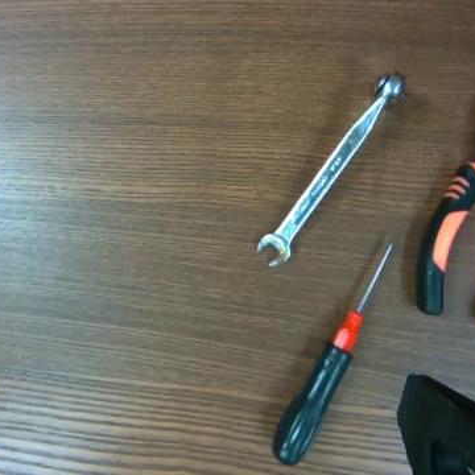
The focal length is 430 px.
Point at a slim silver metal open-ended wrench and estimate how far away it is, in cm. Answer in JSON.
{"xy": [389, 86], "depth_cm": 23.3}
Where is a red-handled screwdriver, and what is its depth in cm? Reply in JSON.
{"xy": [298, 426], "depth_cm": 24.8}
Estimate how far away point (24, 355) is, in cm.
29.3
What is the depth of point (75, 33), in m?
0.298
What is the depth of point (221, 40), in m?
0.283
